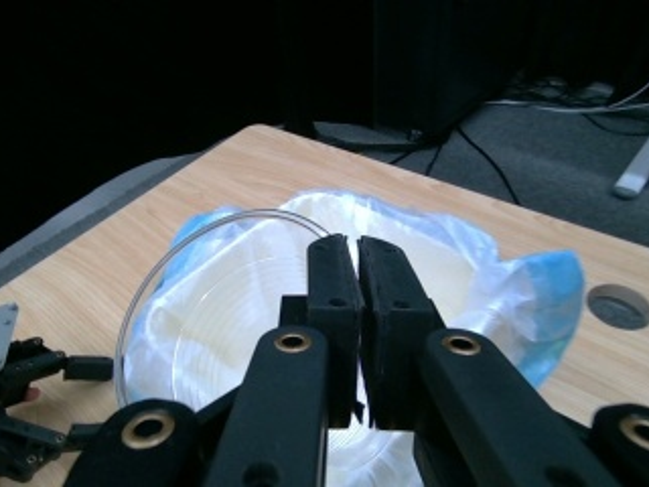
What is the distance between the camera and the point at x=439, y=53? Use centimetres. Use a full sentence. The camera is separated from the point at x=439, y=53 by 142 centimetres.
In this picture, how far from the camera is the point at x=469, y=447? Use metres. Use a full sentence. The camera sees the point at x=469, y=447 at a depth of 0.06 metres.
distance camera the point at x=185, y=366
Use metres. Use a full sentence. From where the picture was taken, the point at x=185, y=366 is about 0.23 metres away.
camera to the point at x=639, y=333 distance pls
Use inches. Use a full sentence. From the lens, the point at x=639, y=333 is about 14 inches away.
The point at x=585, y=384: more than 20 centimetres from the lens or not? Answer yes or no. Yes
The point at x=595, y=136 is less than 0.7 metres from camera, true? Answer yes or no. No
